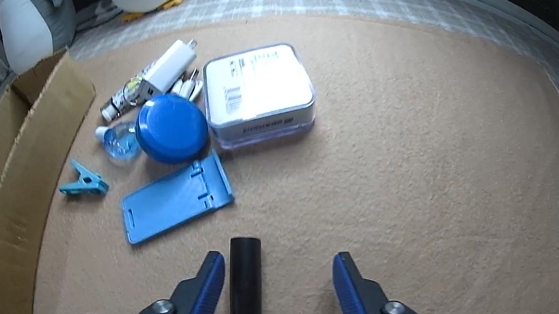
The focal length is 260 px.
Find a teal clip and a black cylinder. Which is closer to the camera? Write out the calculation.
Teal clip: pixel (90, 182), depth ~ 16.3 cm
Black cylinder: pixel (245, 250), depth ~ 12.8 cm
Comparison: 12.8 < 16.3
Answer: black cylinder
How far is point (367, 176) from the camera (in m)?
0.155
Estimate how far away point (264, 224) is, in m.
0.149
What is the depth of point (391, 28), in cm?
21.5
